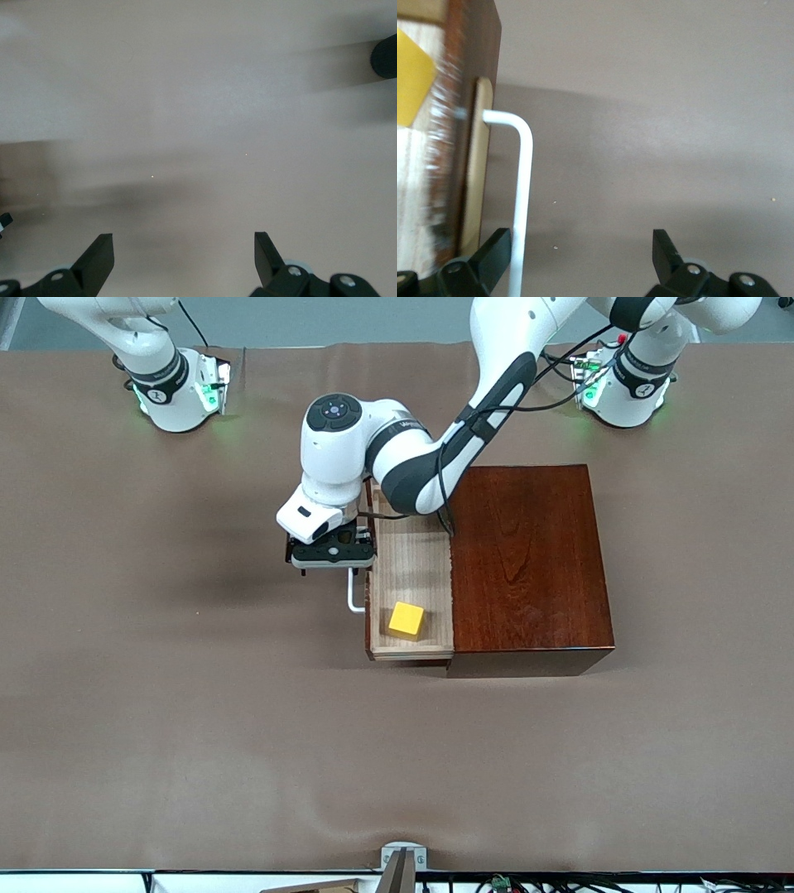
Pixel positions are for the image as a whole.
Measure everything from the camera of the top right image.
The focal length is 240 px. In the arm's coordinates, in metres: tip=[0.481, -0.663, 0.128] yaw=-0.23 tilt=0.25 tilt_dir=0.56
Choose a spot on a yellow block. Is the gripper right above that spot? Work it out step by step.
Yellow block: at (411, 80)
Going straight down, the gripper lands at: (570, 210)
Offset right in the image ≈ -0.111 m
Offset up in the image ≈ 0.111 m
Image right, in the arm's axes = (cos(yaw), sin(yaw)) = (cos(-0.23), sin(-0.23)) = (0.974, -0.228)
Image up, in the arm's axes = (-sin(yaw), cos(yaw)) = (0.228, 0.974)
Move = offset right × image right + offset up × image up = -0.111 × (0.974, -0.228) + 0.111 × (0.228, 0.974) = (-0.083, 0.133) m
Target = tip + move = (0.481, -0.663) + (-0.083, 0.133) = (0.398, -0.530) m
Length of the move = √((-0.083)² + 0.133²) = 0.157 m
Lined up (within 0.02 m)? 0.157 ≥ 0.02, so no
